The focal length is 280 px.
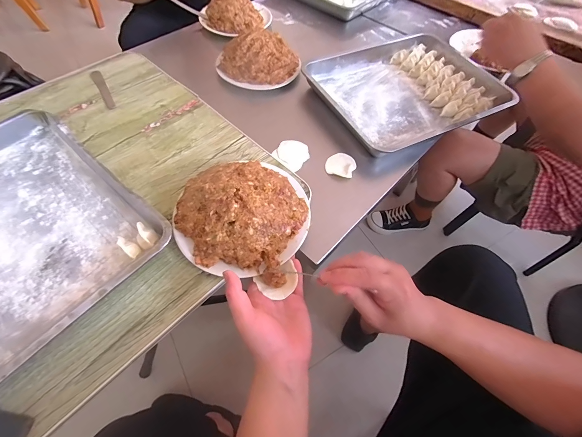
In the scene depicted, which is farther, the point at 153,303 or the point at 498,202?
the point at 498,202

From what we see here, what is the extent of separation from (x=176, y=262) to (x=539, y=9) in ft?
4.708

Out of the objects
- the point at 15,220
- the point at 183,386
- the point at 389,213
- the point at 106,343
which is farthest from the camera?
the point at 389,213

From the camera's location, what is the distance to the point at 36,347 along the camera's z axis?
1.076 feet

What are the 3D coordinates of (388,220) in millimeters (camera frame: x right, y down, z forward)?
(405, 8, 1145)

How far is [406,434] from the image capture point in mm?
472

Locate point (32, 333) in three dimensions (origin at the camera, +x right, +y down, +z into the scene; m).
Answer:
(-0.346, 0.154, 0.369)

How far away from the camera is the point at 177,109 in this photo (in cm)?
61.9

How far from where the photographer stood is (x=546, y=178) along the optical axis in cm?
74.9

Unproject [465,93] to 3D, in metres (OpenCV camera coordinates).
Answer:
(0.456, -0.328, 0.722)

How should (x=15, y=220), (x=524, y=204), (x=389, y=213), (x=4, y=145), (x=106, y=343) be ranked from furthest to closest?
(x=389, y=213) → (x=524, y=204) → (x=4, y=145) → (x=15, y=220) → (x=106, y=343)

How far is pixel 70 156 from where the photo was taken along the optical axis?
1.722ft

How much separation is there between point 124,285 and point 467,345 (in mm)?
469

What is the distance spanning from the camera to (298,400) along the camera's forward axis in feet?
1.042

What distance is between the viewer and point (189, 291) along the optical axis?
0.411 metres

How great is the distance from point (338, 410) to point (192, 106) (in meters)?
0.946

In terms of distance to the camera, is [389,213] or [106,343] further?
[389,213]

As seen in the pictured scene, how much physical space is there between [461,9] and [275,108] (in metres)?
0.814

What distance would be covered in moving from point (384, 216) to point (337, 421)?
0.739m

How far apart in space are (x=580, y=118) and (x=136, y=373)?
126.1 centimetres

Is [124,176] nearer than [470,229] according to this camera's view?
Yes

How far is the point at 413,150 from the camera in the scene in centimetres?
61.8

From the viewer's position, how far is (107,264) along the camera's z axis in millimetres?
420
